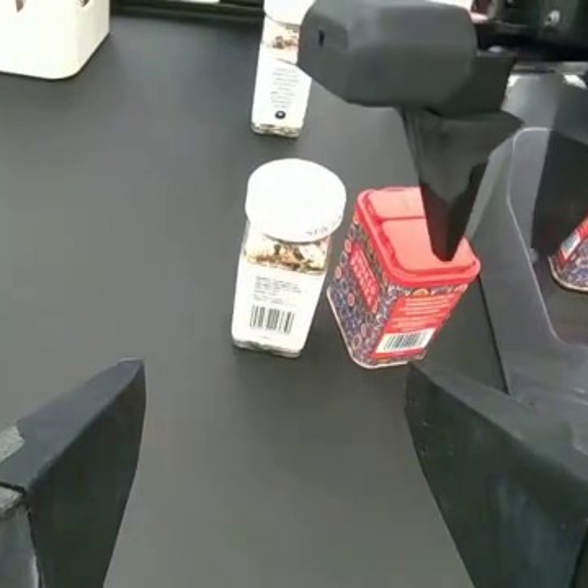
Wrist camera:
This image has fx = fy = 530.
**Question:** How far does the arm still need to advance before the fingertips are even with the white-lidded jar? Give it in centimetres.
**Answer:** 14.1

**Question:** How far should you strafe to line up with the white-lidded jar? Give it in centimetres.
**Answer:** right 1.9

